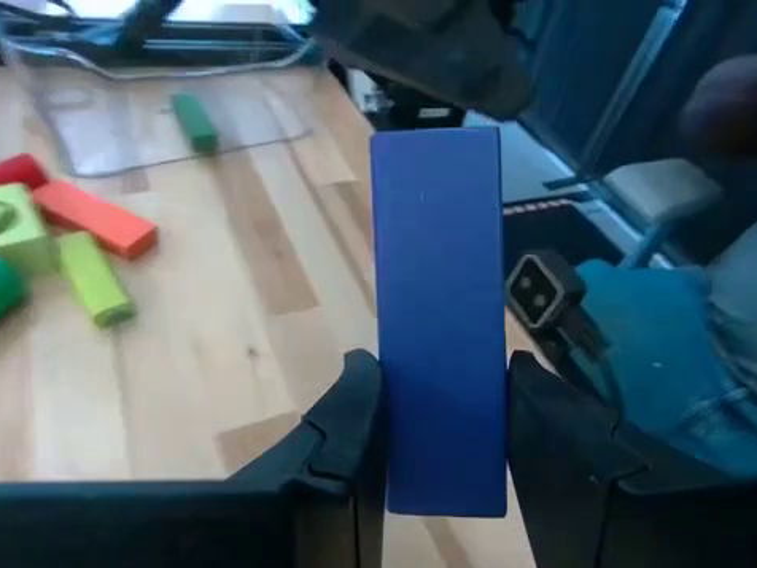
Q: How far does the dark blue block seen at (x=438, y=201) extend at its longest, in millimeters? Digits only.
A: 72
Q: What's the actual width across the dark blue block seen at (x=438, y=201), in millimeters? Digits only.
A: 23
